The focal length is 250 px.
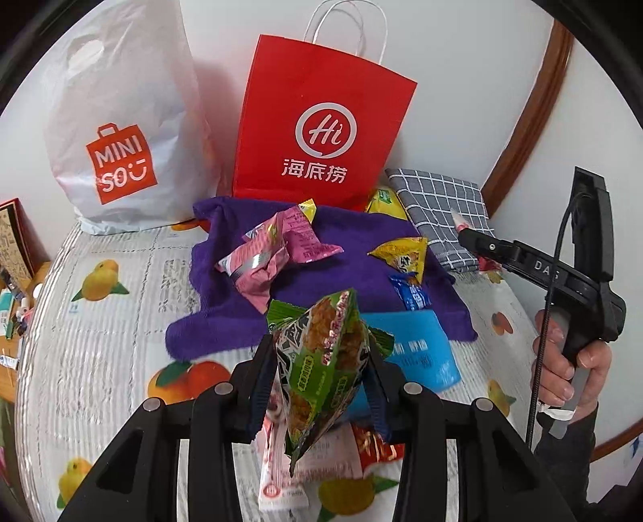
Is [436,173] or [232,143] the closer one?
[232,143]

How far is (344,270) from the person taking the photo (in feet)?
1.11

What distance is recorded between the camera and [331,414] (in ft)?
0.29

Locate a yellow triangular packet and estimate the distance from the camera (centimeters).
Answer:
(402, 252), 34.4 centimeters

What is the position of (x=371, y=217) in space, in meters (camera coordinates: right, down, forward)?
(0.091, -0.103, 0.403)

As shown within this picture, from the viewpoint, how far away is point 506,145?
0.48 meters

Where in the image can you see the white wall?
[461,72]

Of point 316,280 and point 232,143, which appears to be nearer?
point 316,280

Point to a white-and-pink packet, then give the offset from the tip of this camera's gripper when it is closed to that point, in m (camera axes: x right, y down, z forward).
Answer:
(281, 478), offset (-0.027, 0.114, 0.008)

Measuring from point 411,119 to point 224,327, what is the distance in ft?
1.64

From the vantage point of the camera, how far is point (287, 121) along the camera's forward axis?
26.8 centimetres

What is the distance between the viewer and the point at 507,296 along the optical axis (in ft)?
1.43

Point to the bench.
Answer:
(93,349)

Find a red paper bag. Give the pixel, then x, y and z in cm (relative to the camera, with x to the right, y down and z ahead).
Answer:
(321, 120), at (0.5, -20.7, 27.4)

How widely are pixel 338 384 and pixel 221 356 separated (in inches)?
6.54

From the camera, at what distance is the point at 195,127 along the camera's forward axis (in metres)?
0.23

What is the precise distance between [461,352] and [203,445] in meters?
0.34

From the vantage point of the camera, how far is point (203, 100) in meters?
0.28

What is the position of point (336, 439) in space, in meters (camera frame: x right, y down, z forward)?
(0.016, 0.132, 0.172)

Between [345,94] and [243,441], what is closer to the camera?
[243,441]

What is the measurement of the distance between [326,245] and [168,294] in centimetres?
18.6

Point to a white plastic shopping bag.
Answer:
[117,120]

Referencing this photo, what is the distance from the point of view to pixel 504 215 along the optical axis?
1.882 feet
